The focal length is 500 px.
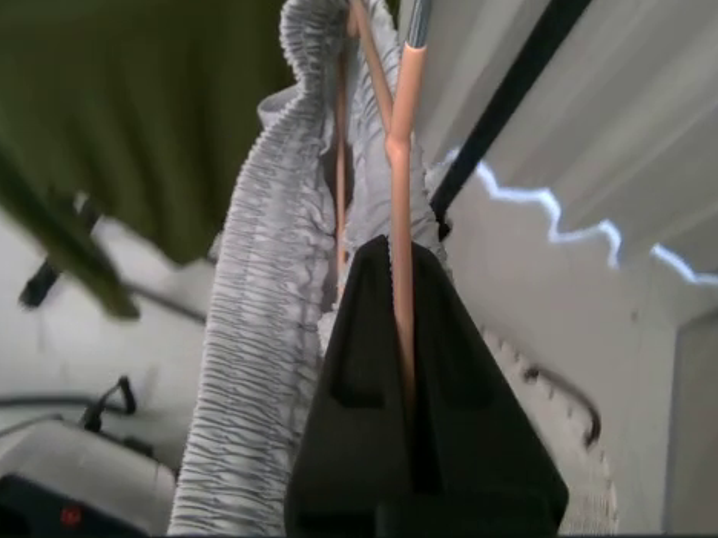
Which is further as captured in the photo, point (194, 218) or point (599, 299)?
point (599, 299)

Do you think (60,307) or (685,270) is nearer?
(60,307)

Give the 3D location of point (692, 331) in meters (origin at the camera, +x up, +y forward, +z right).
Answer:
(-0.178, 1.401, 0.943)

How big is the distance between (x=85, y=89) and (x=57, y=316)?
0.898m

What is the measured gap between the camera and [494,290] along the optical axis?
137.1 centimetres

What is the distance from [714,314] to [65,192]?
167.6 cm

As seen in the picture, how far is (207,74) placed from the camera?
46.7 centimetres

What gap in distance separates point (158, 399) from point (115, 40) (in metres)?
0.905

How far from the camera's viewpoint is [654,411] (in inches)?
52.38

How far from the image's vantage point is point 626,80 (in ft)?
3.212

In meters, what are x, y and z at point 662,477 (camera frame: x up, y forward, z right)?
(-0.533, 1.264, 0.774)

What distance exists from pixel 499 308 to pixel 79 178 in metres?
1.097

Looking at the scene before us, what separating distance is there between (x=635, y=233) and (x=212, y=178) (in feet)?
4.023

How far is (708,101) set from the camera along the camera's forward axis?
93.2 centimetres

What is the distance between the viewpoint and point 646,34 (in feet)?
2.897

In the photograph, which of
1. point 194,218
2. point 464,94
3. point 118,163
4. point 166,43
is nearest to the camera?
point 166,43

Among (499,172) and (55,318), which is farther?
(499,172)

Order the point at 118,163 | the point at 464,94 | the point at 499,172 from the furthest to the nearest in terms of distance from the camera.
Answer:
the point at 499,172, the point at 464,94, the point at 118,163

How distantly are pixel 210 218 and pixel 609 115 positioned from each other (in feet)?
2.891

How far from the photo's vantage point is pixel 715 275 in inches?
58.30

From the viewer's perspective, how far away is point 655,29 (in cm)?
87.0

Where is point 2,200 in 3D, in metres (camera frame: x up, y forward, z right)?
(0.068, 0.474, -0.350)

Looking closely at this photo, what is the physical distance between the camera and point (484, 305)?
52.90 inches
